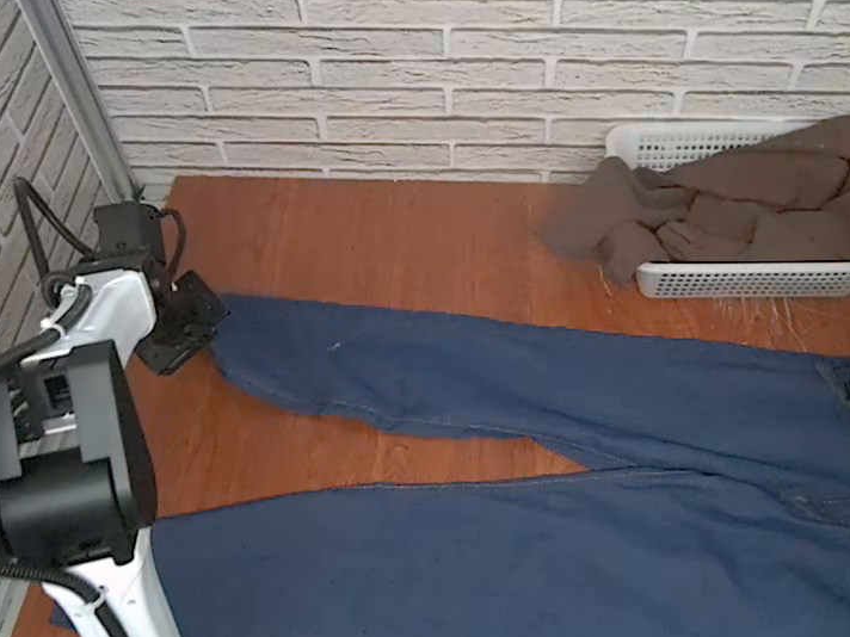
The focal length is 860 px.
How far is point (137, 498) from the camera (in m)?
0.546
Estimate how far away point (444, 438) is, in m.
0.994
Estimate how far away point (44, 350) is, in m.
0.568
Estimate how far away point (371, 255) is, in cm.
116.8
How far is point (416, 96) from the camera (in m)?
1.160
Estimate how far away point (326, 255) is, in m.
1.166
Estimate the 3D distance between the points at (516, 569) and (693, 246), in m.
0.453
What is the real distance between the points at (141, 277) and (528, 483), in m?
0.459
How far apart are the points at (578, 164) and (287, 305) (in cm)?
45.4
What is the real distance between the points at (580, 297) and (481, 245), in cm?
16.1
